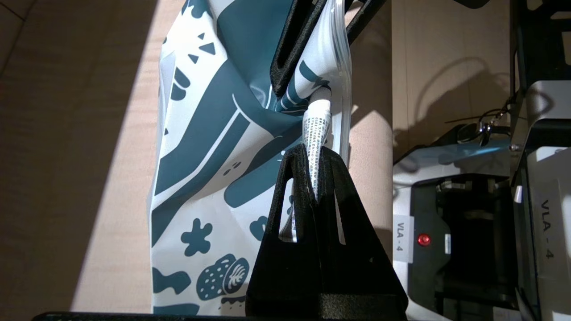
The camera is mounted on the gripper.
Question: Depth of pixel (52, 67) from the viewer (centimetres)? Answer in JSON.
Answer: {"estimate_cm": 27.4}

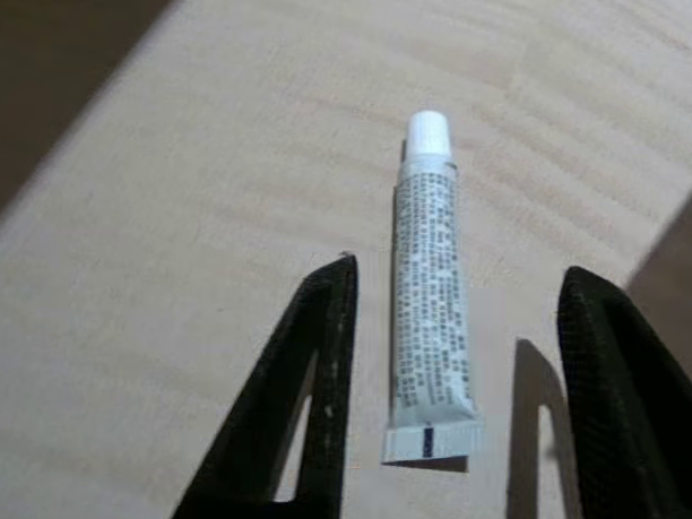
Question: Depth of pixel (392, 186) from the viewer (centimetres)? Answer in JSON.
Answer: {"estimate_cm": 16.3}

